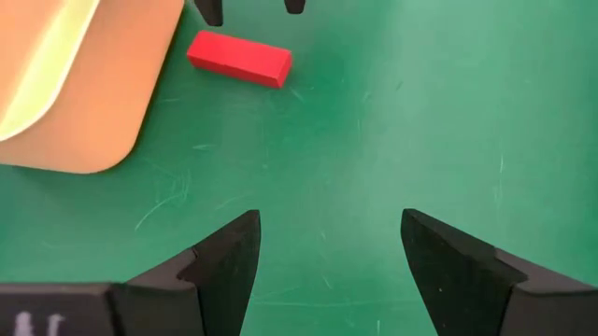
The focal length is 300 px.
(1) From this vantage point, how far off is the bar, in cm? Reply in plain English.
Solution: The camera is 21.9 cm from the bar.
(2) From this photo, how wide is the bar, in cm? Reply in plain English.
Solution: Looks like 2.9 cm.
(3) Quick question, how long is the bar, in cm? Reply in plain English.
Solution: Best guess, 7.9 cm.
